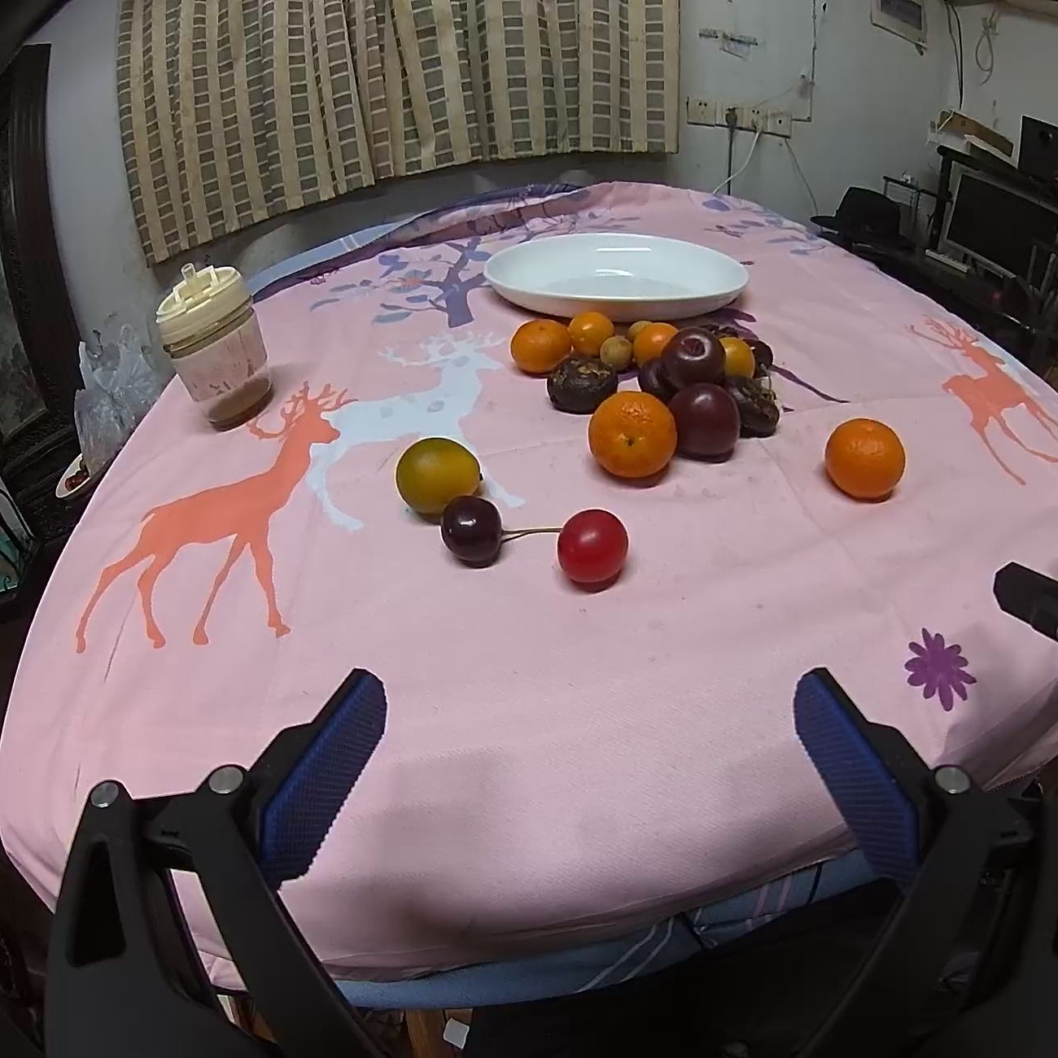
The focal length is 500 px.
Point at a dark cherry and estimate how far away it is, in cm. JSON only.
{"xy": [471, 531], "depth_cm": 21.1}
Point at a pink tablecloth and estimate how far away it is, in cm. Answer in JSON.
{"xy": [597, 650], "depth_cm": 18.5}
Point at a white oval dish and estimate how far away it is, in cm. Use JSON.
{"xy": [617, 274], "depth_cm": 48.6}
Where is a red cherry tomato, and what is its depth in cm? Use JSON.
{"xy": [590, 544], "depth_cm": 19.8}
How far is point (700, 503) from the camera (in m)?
0.244
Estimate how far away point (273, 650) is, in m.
0.187
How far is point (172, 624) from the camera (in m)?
0.193
